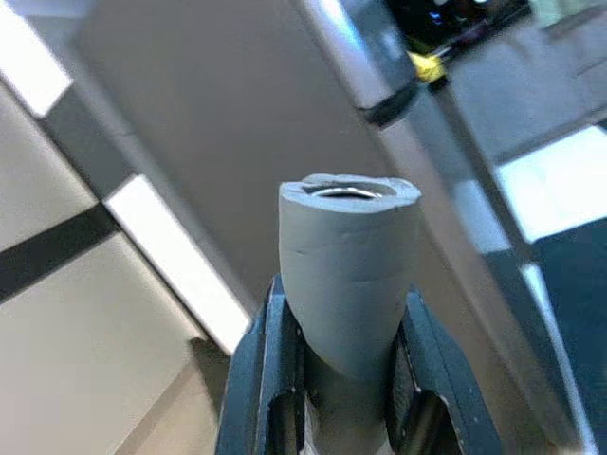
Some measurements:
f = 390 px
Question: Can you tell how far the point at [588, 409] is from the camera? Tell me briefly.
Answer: Its depth is about 35.5in.

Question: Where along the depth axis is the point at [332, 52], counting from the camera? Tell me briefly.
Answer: Approximately 24.6in.

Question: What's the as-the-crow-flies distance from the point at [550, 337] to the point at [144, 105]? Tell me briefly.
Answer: roughly 48.8in

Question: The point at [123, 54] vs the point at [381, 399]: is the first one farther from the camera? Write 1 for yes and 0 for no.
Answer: 1

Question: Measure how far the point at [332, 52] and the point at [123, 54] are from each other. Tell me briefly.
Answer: Best guess: 18.3in.

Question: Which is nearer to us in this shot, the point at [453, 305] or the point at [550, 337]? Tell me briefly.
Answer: The point at [453, 305] is in front.

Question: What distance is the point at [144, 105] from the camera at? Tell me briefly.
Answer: The camera is 32.5in from the point at [144, 105].

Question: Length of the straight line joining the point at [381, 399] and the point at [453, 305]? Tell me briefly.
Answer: About 28.4in, straight-line.

